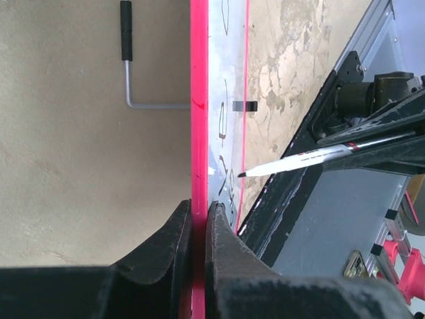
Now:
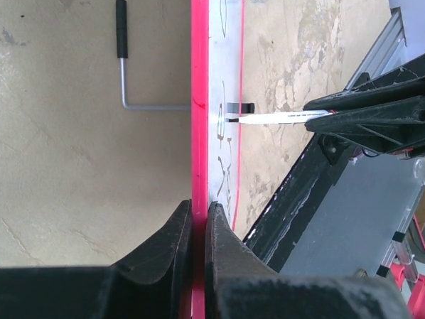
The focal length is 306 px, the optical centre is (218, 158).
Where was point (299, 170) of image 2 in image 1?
hidden
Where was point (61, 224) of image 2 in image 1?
[32, 246]
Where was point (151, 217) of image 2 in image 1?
[133, 227]
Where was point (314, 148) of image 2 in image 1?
[303, 135]
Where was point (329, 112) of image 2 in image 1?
moved
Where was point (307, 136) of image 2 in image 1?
[295, 124]
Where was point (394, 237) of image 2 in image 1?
[387, 215]
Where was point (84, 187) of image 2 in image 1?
[54, 205]
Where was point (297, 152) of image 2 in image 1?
[285, 141]
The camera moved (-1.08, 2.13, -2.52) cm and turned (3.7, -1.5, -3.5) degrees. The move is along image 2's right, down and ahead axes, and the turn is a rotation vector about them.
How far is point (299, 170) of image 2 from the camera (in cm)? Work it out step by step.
Match in image 1: hidden, so can't triangulate
Estimated depth ≈ 52.1 cm
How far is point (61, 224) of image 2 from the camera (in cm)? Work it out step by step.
Match in image 1: (32, 246)
Lens distortion: small
With the camera's turn undone = (32, 246) rotated by (-3.7, 1.5, 3.5) degrees = (34, 255)
Shift in y = 255 - 224 = 31 px
Pixels from centre = 255 - 158 = 97 px
Depth = (focal length × move down - pixels from centre × move ahead) / shift = (306 × 2.13 - 97 × (-2.52)) / 31 = (651.78 - (-244.44)) / 31 = 896.22 / 31 = 28.9 cm
